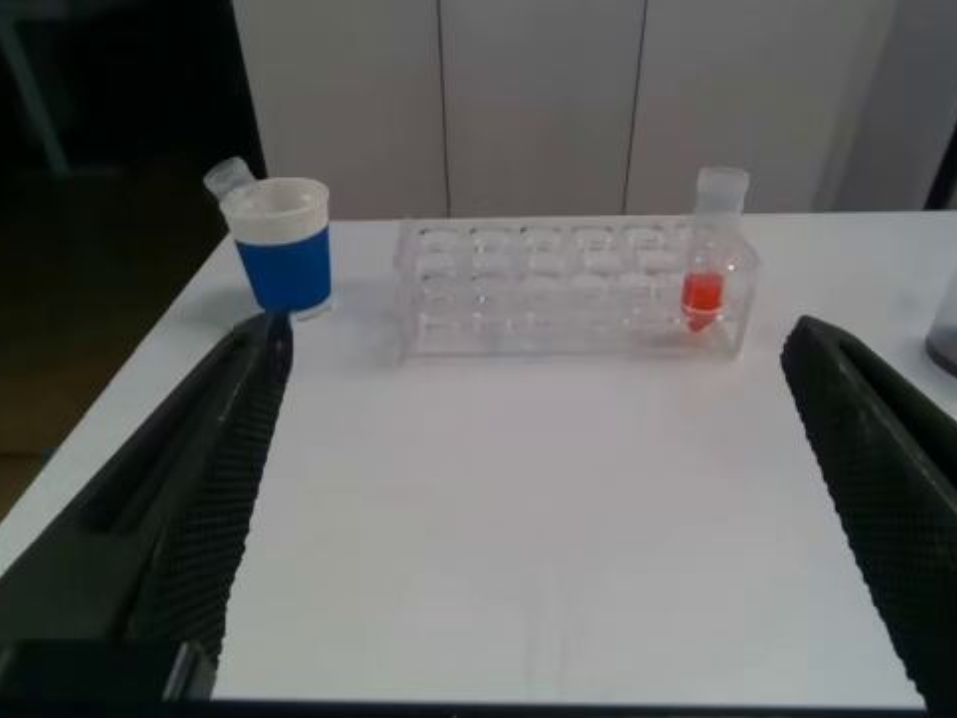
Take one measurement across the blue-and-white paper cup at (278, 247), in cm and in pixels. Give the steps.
Actual size ≈ 6.4 cm
Endpoints: (237, 248), (327, 246)
Size in pixels = √((327 - 237)² + (248 - 246)²) = 90 px
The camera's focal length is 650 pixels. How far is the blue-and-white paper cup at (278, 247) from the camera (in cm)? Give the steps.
Depth = focal length × actual size / size in pixels = 650 × 6.4 / 90 = 46.2 cm
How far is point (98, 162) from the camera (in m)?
3.066
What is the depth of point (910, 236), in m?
0.595
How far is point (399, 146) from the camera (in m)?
1.337
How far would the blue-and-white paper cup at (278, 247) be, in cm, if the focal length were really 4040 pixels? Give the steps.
Depth = focal length × actual size / size in pixels = 4040 × 6.4 / 90 = 287.3 cm
